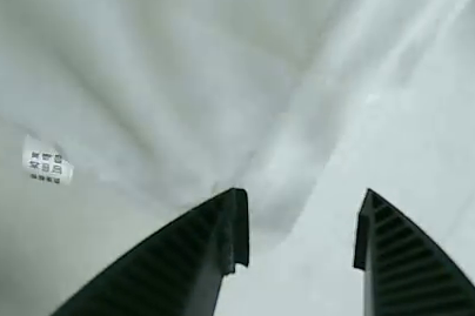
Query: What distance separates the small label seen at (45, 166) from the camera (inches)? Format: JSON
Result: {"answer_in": 7.1}
